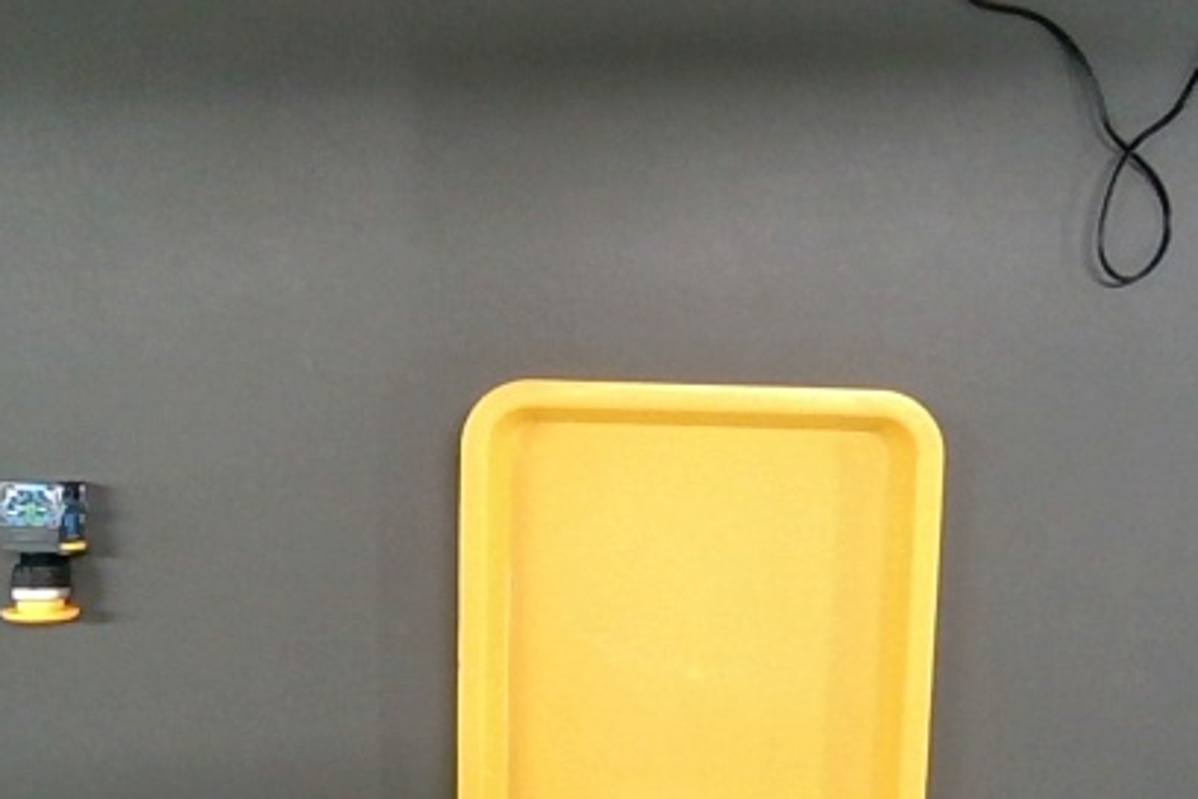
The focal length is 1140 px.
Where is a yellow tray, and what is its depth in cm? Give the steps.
Position in the image: (697, 562)
Endpoints: (462, 672), (929, 678)
Size in the image = √((929 − 462)² + (678 − 672)²) = 467 px
Actual size ≈ 26.3 cm
Distance = focal length × actual size ÷ size in the image = 1140 × 26.3 ÷ 467 = 64.2 cm
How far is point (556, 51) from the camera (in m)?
0.628
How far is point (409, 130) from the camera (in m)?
0.630
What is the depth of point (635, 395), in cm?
62.1
